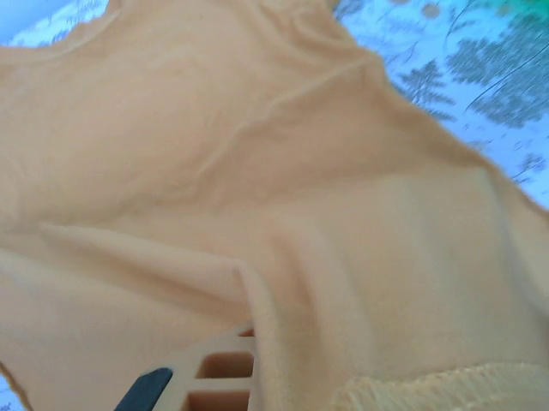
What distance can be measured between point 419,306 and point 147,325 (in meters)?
0.19

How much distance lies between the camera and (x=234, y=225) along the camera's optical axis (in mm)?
289

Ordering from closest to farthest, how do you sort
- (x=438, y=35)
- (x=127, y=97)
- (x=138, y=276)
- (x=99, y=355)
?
(x=99, y=355), (x=138, y=276), (x=438, y=35), (x=127, y=97)

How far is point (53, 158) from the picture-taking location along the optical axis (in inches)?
13.78

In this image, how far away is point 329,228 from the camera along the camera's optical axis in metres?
0.26

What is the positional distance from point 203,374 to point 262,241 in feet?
0.66

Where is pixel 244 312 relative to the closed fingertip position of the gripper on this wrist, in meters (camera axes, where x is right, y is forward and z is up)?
(-0.021, 0.146, -0.042)

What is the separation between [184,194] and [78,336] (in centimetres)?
13.9

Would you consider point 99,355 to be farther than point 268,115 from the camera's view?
No

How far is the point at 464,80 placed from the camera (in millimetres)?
311

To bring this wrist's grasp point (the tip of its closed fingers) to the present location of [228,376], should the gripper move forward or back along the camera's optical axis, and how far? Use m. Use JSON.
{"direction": "back", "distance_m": 0.020}

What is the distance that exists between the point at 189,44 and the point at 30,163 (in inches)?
8.38

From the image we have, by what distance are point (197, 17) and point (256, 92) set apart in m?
0.14

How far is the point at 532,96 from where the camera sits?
29.6 cm

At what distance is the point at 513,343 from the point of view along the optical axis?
0.20 metres

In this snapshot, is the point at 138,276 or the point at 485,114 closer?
the point at 138,276

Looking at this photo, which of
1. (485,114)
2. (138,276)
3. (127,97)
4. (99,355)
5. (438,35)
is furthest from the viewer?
(127,97)

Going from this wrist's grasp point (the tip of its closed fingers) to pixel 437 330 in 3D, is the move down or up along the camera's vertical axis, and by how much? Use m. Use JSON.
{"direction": "down", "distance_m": 0.042}

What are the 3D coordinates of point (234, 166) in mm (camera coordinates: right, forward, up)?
(-34, 313, 36)

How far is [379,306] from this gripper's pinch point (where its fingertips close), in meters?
0.15

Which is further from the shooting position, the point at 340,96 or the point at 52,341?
the point at 340,96

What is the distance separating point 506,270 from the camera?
0.23 meters

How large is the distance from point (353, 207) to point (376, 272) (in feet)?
0.19

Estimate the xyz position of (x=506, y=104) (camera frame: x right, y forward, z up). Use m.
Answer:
(0.209, 0.296, 0.089)

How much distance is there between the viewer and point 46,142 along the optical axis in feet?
1.18

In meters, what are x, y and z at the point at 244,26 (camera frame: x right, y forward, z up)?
(-0.030, 0.376, 0.200)

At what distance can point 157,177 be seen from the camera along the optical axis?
321 mm
